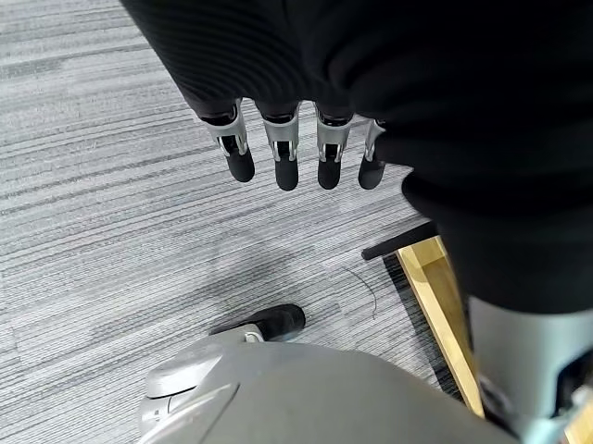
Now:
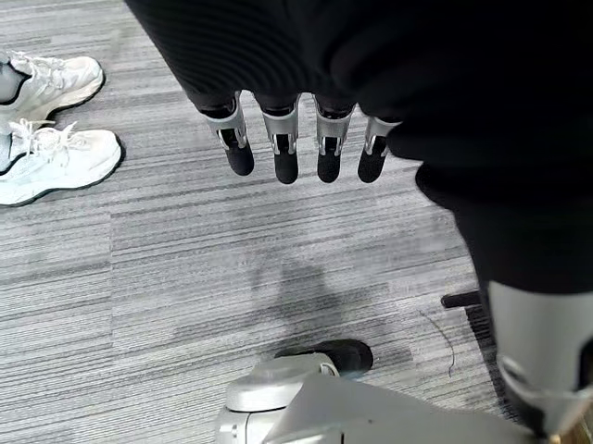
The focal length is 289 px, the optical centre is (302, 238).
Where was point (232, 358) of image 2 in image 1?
[162, 347]
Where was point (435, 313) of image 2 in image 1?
[357, 266]
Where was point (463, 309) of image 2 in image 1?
[381, 259]
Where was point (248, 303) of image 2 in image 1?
[172, 290]
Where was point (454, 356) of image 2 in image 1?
[376, 301]
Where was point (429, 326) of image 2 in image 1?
[353, 278]
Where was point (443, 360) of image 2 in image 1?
[367, 306]
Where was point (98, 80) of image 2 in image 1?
out of view
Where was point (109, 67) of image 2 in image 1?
out of view
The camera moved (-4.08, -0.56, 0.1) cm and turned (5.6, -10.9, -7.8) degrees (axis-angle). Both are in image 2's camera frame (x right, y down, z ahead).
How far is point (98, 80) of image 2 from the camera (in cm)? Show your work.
Match in image 1: out of view, so can't triangulate
Depth ≈ 62.6 cm
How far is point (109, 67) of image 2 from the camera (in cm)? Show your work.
Match in image 1: out of view, so can't triangulate
Depth ≈ 64.8 cm
